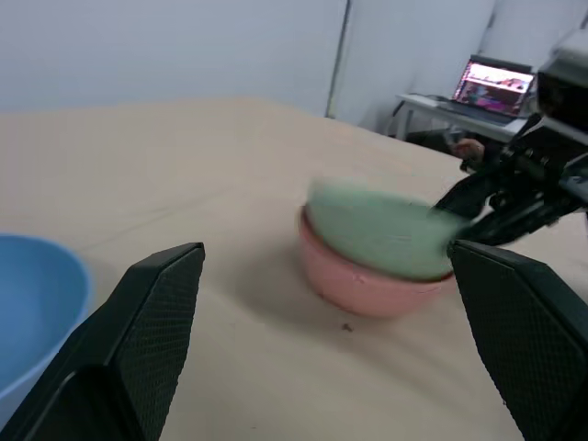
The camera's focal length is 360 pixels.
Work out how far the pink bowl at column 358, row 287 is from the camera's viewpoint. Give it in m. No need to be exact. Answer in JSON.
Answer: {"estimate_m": 0.25}
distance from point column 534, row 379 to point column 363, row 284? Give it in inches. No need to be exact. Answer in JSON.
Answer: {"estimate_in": 7}
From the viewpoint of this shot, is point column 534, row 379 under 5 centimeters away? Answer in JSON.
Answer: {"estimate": false}
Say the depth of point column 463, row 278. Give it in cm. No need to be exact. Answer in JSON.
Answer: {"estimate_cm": 10}
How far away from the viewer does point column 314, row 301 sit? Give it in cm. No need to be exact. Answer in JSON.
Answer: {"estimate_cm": 28}
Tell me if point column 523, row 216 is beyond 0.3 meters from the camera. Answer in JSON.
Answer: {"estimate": false}
